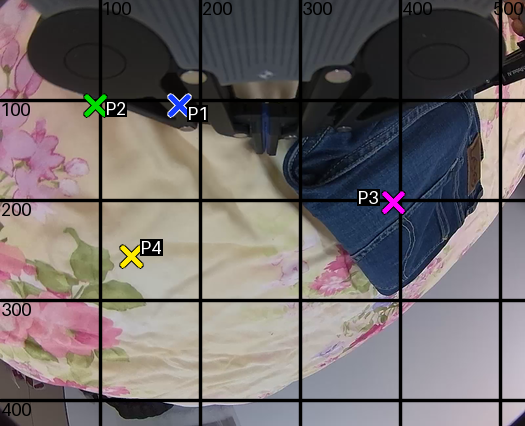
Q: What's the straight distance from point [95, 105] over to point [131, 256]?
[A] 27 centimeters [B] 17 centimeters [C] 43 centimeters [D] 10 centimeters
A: D
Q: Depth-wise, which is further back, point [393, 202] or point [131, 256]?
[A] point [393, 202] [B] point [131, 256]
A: A
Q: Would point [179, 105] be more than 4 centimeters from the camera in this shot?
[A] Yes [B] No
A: A
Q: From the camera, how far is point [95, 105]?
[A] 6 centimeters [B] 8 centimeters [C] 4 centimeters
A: B
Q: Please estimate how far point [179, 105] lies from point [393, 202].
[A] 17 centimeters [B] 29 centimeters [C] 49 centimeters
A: A
